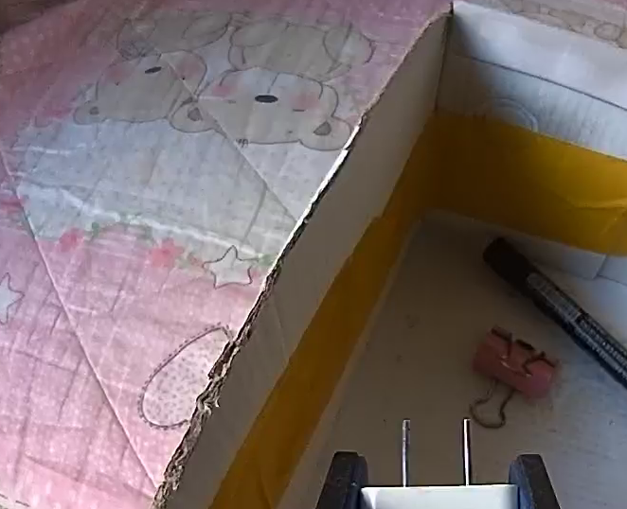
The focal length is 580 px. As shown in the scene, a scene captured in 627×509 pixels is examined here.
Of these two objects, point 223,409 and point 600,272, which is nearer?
point 223,409

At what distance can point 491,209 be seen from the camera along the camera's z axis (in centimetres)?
25.2

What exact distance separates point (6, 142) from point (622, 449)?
0.40 metres

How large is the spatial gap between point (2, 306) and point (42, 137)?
0.408 feet

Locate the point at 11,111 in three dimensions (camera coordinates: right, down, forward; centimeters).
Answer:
(-21.7, -10.4, 36.7)

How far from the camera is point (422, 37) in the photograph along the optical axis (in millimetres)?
174

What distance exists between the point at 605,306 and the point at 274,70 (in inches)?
9.72

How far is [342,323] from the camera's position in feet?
0.65

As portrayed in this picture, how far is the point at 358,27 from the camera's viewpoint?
392 mm

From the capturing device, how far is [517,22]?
0.591ft

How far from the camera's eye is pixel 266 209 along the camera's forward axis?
0.30 meters

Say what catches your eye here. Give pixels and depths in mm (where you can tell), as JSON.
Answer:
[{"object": "pink quilt", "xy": [62, 223], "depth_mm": 304}, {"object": "white cardboard box", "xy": [403, 119]}]

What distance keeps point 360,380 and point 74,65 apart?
1.034 ft

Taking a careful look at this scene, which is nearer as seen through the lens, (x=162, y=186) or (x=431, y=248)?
(x=431, y=248)

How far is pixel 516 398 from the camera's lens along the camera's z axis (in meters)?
0.23

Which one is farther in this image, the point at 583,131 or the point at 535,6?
the point at 535,6

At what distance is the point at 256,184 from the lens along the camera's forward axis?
30.8 centimetres

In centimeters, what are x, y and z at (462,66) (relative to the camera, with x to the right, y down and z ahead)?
(5.2, -7.0, 20.1)
